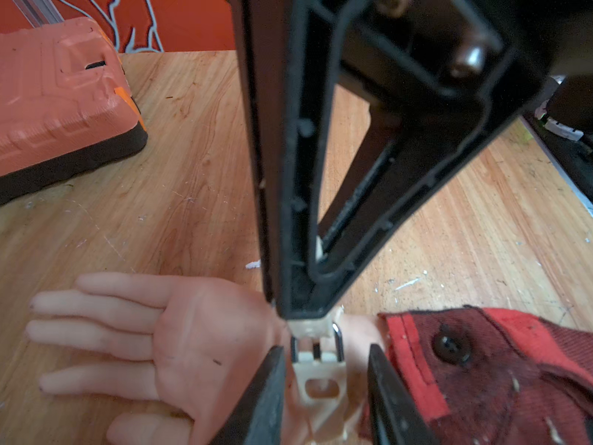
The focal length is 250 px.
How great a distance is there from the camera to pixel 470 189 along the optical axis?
225 millimetres

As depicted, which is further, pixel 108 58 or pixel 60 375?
pixel 108 58

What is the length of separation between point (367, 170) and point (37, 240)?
30.6 cm

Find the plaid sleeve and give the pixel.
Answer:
(522, 377)

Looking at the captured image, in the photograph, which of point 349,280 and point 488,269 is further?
point 488,269

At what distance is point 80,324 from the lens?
6.44 inches

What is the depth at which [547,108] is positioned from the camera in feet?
0.807

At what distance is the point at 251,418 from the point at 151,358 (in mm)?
116

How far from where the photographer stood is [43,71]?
11.89 inches

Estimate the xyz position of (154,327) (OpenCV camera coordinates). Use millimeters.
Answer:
(-80, 56, 154)

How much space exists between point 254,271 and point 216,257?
36mm

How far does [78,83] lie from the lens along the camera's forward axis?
28.4cm

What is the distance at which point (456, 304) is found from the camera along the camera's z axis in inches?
6.77

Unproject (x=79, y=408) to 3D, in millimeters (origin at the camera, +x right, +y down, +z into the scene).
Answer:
(-131, 106, 171)

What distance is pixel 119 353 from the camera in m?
0.158

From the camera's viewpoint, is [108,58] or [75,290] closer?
[75,290]

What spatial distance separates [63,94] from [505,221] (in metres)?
0.438

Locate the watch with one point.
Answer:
(320, 385)

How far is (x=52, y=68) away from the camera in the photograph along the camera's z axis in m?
0.304
